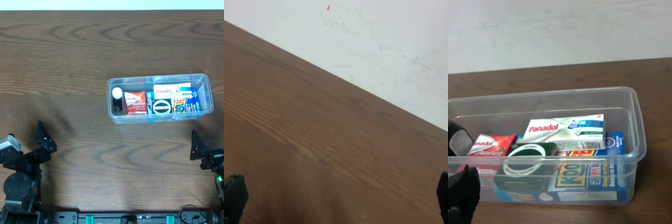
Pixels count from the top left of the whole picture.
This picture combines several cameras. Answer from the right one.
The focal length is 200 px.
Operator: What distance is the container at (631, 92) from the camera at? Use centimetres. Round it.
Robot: 27 centimetres or so.
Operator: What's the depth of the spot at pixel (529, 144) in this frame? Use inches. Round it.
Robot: Around 11 inches.
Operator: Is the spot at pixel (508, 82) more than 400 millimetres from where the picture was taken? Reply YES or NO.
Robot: YES
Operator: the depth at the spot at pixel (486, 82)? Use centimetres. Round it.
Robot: Somewhere near 64 centimetres.
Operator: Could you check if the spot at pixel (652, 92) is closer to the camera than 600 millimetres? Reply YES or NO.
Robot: YES
